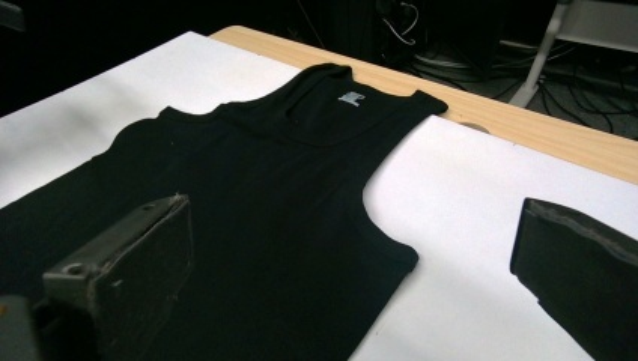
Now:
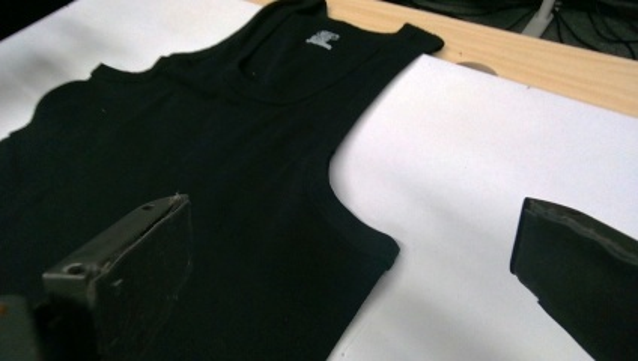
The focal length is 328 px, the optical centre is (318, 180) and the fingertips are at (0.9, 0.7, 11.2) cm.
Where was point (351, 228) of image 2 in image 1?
[380, 240]
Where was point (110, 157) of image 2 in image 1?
[180, 180]
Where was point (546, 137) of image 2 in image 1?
[529, 181]
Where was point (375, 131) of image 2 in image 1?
[396, 171]
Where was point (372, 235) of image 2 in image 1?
[396, 245]
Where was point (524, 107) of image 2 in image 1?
[511, 159]
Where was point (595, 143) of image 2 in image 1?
[565, 187]
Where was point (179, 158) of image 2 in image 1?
[239, 183]
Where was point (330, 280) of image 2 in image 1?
[364, 277]
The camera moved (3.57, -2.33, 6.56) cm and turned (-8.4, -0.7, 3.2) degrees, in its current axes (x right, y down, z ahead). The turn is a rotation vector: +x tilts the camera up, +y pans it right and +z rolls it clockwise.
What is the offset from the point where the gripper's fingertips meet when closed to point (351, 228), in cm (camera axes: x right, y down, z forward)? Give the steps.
Match in image 1: (380, 240)
Lens distortion: small
Without the rotation = (380, 240) rotated by (8.4, 0.7, -3.2) degrees = (385, 188)
Disparity in y = 188 - 228 = -40 px
Pixels from centre = 188 - 180 = 8 px
Depth = (focal length * move down - pixels from centre * move ahead) / disparity = (328 * (-2.33) - 8 * 6.56) / (-40) = (-764.24 - 52.48) / (-40) = -816.72 / (-40) = 20.4 cm
Right of the camera = (x - centre x) * depth / focal length = (351 - 318) * 20.4 / 328 = 2.1 cm
Down from the camera = (y - centre y) * depth / focal length = (228 - 180) * 20.4 / 328 = 3.0 cm
Offset = (right, down, depth) - fingertips = (2.1, 3.0, 20.4) - (0.9, 0.7, 11.2) = (1.2, 2.3, 9.2) cm
Is that point where the fingertips would close? no
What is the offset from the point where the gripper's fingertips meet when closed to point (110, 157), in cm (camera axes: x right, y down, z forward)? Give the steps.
Match in image 1: (180, 180)
Lens distortion: small
Without the rotation = (180, 180) rotated by (8.4, 0.7, -3.2) degrees = (182, 139)
Disparity in x = 182 - 110 = 72 px
Pixels from centre = 182 - 318 = -136 px
Depth = (focal length * move right - pixels from centre * move ahead) / disparity = (328 * 3.57 - (-136) * 6.56) / 72 = (1170.96 - (-892.16)) / 72 = 2063.12 / 72 = 28.7 cm
Right of the camera: about -18.4 cm
Down from the camera: about -2.0 cm
Offset = (right, down, depth) - fingertips = (-18.4, -2.0, 28.7) - (0.9, 0.7, 11.2) = (-19.3, -2.7, 17.5) cm
Is that point where the fingertips would close? no
